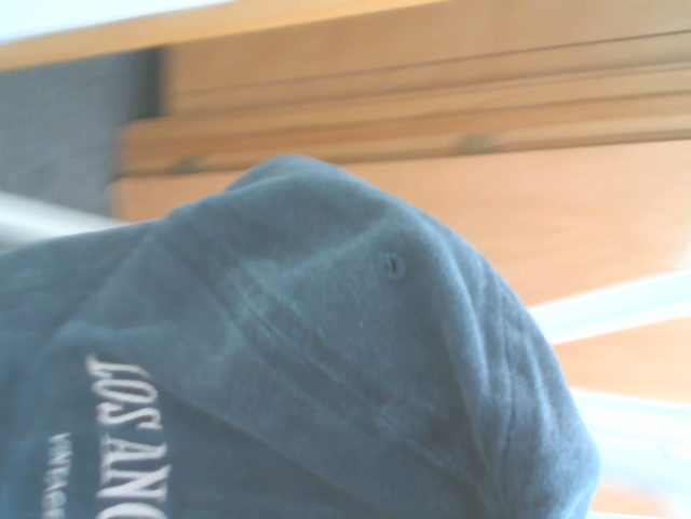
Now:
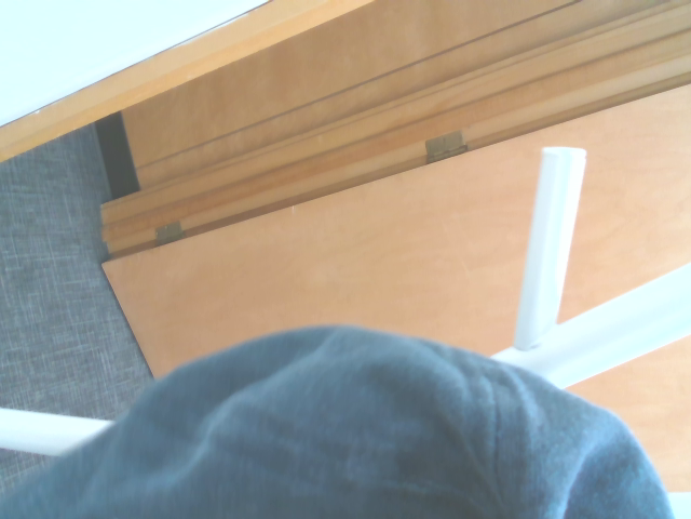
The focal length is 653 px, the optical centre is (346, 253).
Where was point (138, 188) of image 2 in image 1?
[165, 114]
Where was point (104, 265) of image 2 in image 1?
[117, 181]
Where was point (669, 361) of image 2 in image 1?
[634, 384]
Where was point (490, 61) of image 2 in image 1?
[538, 74]
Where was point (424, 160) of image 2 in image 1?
[453, 152]
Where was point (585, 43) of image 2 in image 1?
[629, 79]
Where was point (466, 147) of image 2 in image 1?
[497, 149]
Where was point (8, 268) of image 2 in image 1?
[31, 160]
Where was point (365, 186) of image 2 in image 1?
[393, 163]
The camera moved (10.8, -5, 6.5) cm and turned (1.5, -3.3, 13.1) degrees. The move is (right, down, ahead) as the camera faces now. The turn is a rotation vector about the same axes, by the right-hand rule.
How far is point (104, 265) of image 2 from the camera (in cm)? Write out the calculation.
Match in image 1: (117, 181)
Lens distortion: small
Without the rotation = (117, 181) rotated by (-1.5, 3.3, -13.1) degrees = (150, 248)
Shift in x = 150 - 104 = 46 px
Pixels from centre = 150 - 346 = -196 px
Depth = (focal length · move right - pixels from centre · move ahead) / shift = (653 · 10.8 - (-196) · 6.5) / 46 = (7052.4 - (-1274)) / 46 = 8326.4 / 46 = 181.0 cm
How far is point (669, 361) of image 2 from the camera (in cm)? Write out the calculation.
Match in image 1: (634, 384)
Lens distortion: small
Without the rotation = (634, 384) rotated by (-1.5, 3.3, -13.1) degrees = (706, 330)
Shift in x = 706 - 669 = 37 px
Pixels from centre = 706 - 346 = 360 px
Depth = (focal length · move right - pixels from centre · move ahead) / shift = (653 · 10.8 - 360 · 6.5) / 37 = (7052.4 - 2340) / 37 = 4712.4 / 37 = 127.4 cm
